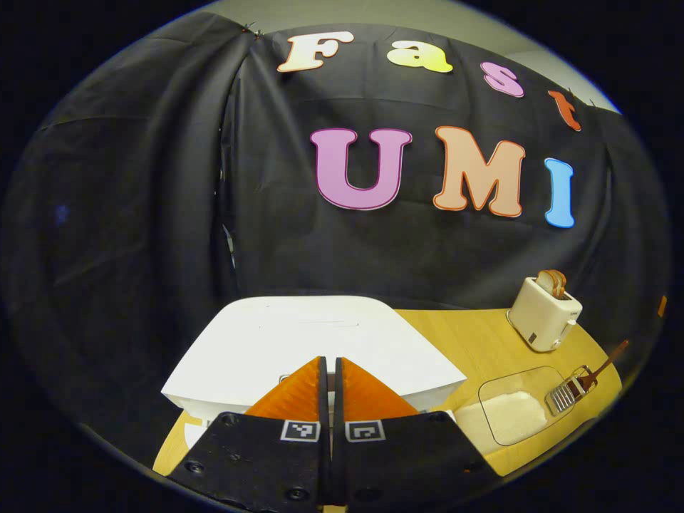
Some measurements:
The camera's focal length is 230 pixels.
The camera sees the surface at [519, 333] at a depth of 48.4cm.
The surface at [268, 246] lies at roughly 68.3cm from the camera.
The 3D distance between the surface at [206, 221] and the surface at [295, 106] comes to 50.8cm.
